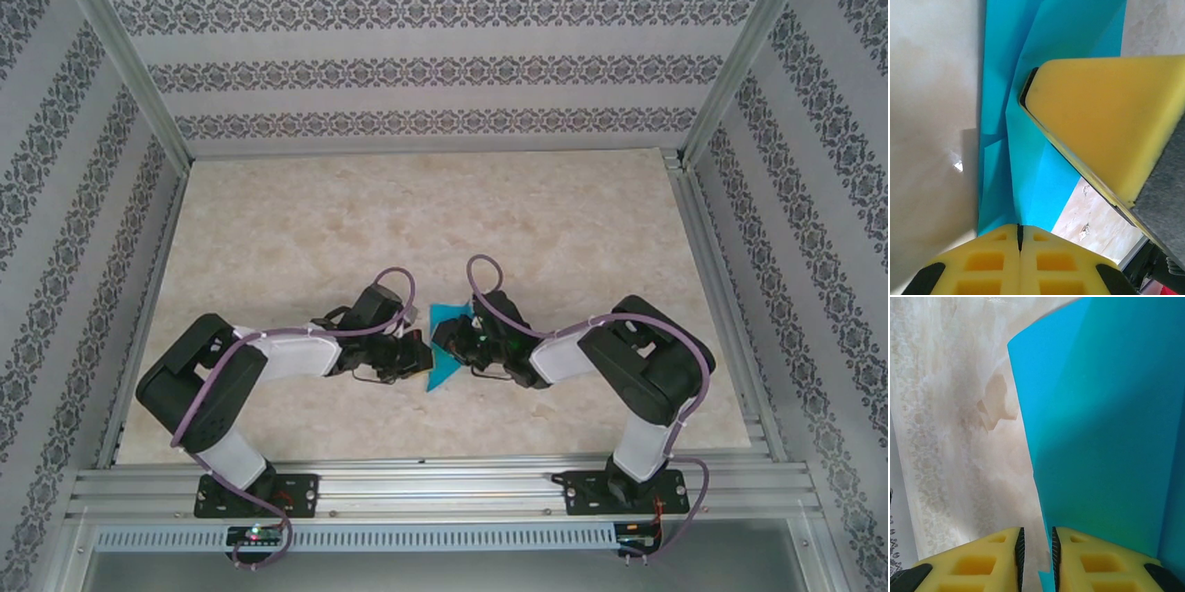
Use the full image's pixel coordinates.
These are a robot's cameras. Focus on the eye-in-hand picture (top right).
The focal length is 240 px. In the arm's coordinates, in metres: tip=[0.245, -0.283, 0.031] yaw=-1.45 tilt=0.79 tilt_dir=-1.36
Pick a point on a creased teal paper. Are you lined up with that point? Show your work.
Creased teal paper: at (1029, 172)
Going straight down, the gripper lands at: (997, 221)
Error right in the picture ≈ 0.015 m
Error up in the picture ≈ 0.019 m
Picture right, in the arm's axes = (cos(yaw), sin(yaw)) = (cos(-1.45), sin(-1.45)) = (0.121, -0.993)
Picture up, in the arm's axes = (-sin(yaw), cos(yaw)) = (0.993, 0.121)
Move = error right · picture right + error up · picture up = 0.015 · (0.121, -0.993) + 0.019 · (0.993, 0.121) = (0.021, -0.013) m
Target = tip + move = (0.245, -0.283) + (0.021, -0.013) = (0.266, -0.296) m
Length of the move = √(0.021² + (-0.013)²) = 0.025 m
Lined up (within 0.02 m)? 0.025 ≥ 0.02, so no
